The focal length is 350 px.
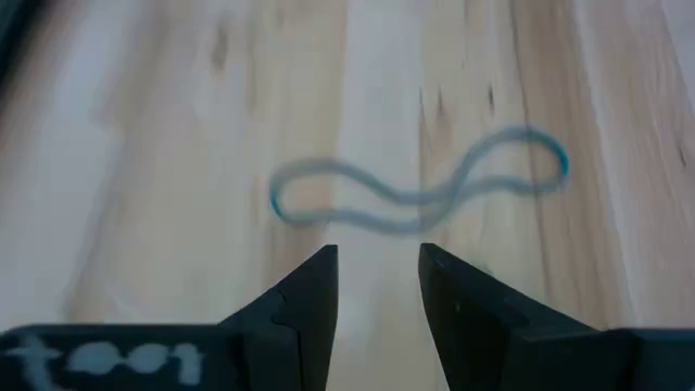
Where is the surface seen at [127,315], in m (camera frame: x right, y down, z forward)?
(-0.108, 0.057, 0.170)

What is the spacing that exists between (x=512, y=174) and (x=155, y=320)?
0.611ft

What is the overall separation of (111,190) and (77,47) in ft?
0.398

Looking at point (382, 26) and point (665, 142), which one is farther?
point (382, 26)

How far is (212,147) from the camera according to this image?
19.8 cm

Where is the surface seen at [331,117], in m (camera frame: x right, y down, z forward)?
(-0.010, -0.045, 0.195)

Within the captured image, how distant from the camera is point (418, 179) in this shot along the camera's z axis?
0.577 ft

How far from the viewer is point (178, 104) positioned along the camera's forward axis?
0.693 feet

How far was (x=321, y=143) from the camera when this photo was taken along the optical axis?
19.0cm

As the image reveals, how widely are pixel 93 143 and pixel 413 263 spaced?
7.83 inches

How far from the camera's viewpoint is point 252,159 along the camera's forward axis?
19.2 centimetres

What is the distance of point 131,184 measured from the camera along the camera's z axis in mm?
196

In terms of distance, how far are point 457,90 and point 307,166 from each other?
0.091 metres

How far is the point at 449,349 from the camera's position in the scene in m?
0.084

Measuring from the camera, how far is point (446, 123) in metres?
0.185

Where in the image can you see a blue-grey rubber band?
[418,196]

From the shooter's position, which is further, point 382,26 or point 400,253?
point 382,26

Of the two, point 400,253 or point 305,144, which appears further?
point 305,144
